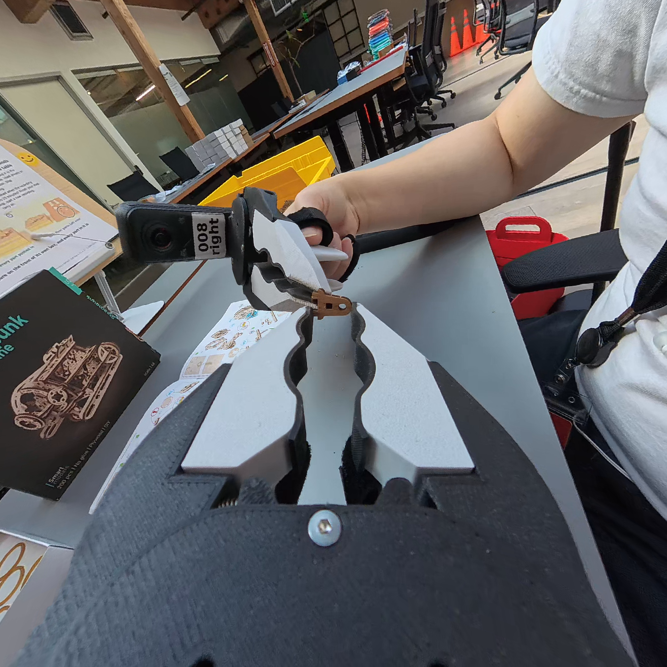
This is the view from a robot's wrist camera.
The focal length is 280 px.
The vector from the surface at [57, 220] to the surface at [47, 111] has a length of 5.271 m.
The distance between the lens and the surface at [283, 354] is 0.099 m.
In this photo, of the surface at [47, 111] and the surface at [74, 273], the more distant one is the surface at [47, 111].
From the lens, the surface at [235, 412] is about 0.077 m away.
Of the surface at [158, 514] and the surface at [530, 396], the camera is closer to the surface at [158, 514].
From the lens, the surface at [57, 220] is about 0.464 m away.
